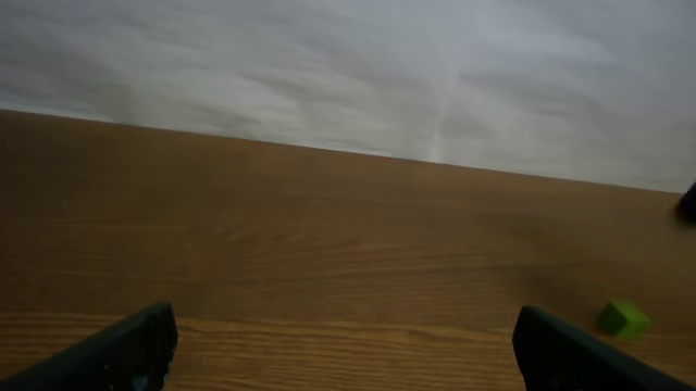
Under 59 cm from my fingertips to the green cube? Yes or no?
yes
